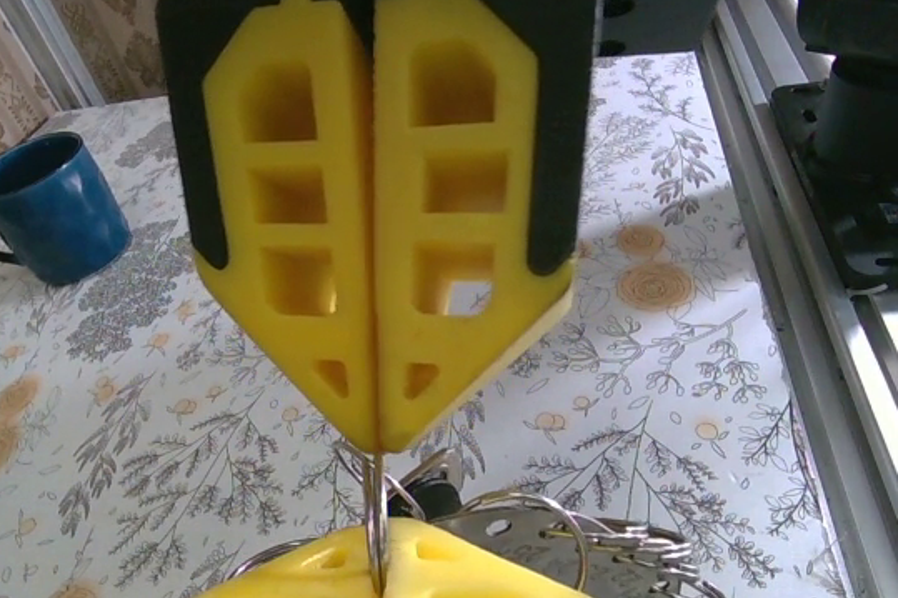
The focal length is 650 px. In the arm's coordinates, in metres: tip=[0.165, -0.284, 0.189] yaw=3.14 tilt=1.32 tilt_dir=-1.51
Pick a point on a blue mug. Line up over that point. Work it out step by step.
Blue mug: pixel (44, 194)
Going straight down, the gripper lands: below the picture
Error right in the picture ~ -0.252 m
Error up in the picture ~ 0.345 m
Picture right, in the arm's axes = (cos(yaw), sin(yaw)) = (cos(3.14), sin(3.14)) = (-1.000, 0.002)
Picture up, in the arm's axes = (-sin(yaw), cos(yaw)) = (-0.002, -1.000)
Move = error right * picture right + error up * picture up = -0.252 * (-1.000, 0.002) + 0.345 * (-0.002, -1.000) = (0.251, -0.346) m
Target = tip + move = (0.165, -0.284) + (0.251, -0.346) = (0.416, -0.630) m
Distance to move = sqrt(0.251**2 + (-0.346)**2) = 0.427 m
Already lined up (within 0.02 m)? 0.427 >= 0.02, so no
